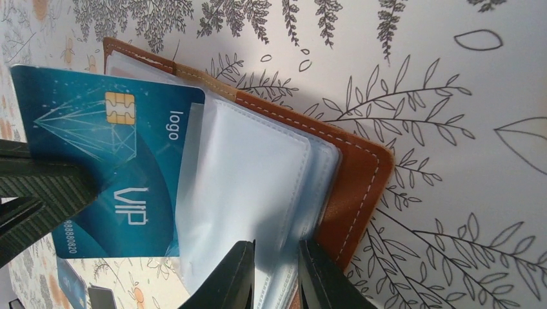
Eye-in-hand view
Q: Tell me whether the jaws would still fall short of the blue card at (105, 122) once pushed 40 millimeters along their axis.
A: No
